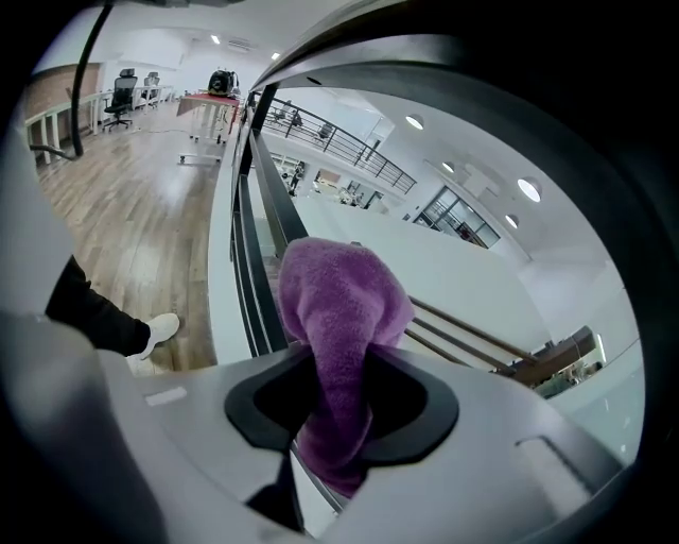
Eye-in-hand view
The offset in depth of the point at (227, 190) relative to the point at (230, 354) is 22.6 in.
The offset in depth of the point at (423, 308) relative to the point at (463, 264) is 9.4 in.
The offset in depth of the point at (338, 123) relative to the point at (197, 209) is 192.7 in.
The z-distance from the camera to the point at (476, 232) is 208.9 in.
